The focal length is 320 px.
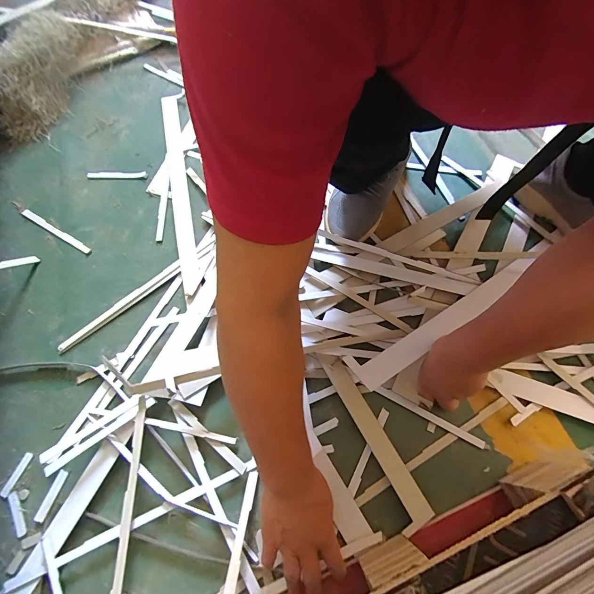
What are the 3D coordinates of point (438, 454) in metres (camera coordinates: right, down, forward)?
(0.190, 0.213, 0.429)

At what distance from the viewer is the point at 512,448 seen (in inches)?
16.85

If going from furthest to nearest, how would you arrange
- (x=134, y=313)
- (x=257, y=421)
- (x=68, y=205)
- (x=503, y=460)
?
(x=68, y=205)
(x=134, y=313)
(x=503, y=460)
(x=257, y=421)

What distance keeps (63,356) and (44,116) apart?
513 millimetres

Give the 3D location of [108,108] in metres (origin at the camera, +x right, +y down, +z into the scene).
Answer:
(-0.396, -0.394, 0.696)

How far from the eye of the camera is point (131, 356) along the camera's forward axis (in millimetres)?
490

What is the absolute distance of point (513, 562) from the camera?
0.909 ft

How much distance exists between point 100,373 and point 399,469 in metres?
0.444

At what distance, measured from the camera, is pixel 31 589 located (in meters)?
0.366

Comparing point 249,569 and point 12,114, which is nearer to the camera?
point 249,569

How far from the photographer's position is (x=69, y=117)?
0.685 m

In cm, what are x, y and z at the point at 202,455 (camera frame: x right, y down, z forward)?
(-12.5, 21.0, 42.5)

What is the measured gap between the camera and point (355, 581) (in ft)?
1.152

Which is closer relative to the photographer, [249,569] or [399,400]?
[249,569]

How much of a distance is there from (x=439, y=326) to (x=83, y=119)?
2.579 feet

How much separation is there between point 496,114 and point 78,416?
57.4 cm

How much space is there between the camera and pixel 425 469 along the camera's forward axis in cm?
42.0

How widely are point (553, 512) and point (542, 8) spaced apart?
40.2cm

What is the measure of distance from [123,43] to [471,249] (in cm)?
85.6

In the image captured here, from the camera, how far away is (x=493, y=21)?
16.8 centimetres

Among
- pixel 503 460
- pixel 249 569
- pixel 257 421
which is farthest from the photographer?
pixel 503 460

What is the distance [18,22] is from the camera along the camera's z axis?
2.096ft

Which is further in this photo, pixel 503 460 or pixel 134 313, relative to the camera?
pixel 134 313
